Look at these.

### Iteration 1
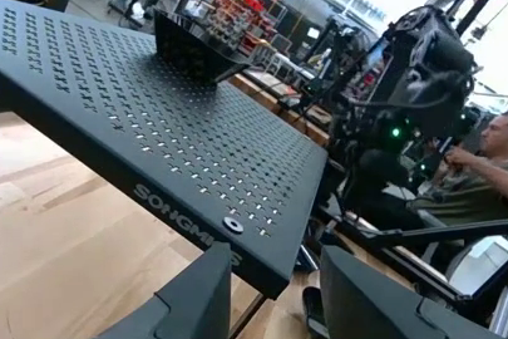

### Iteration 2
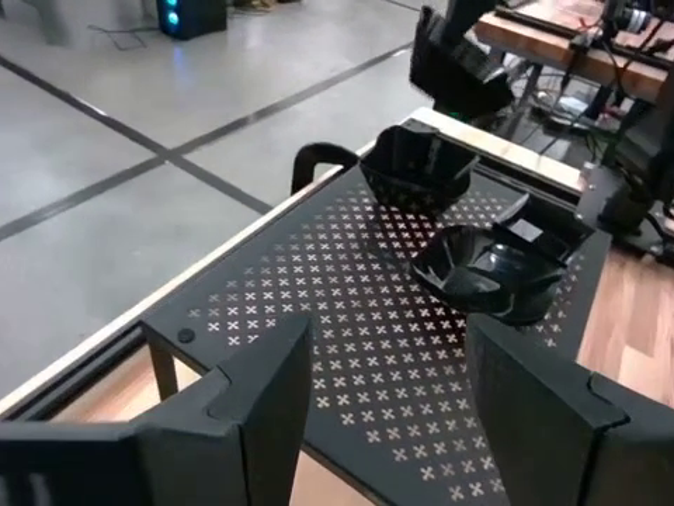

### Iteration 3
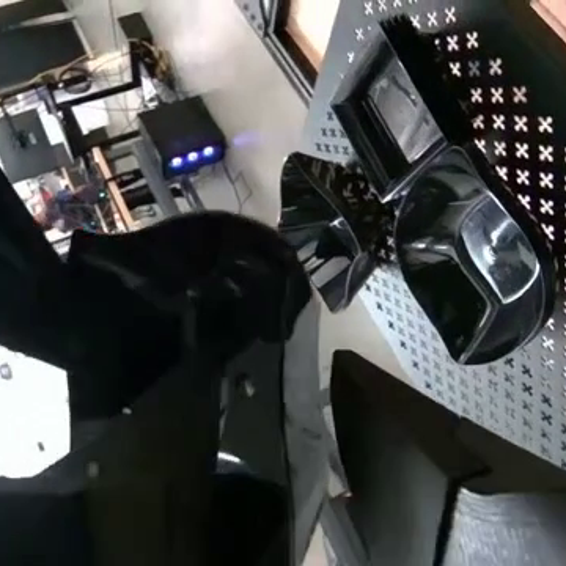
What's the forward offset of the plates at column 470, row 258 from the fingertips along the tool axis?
Around 0.131 m
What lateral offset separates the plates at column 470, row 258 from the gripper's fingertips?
0.098 m right
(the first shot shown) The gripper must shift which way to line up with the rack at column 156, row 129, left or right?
Left
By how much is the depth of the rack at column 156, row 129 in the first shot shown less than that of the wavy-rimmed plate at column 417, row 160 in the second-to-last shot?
0.209 m
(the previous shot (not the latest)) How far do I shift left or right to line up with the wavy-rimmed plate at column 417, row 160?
0.044 m right
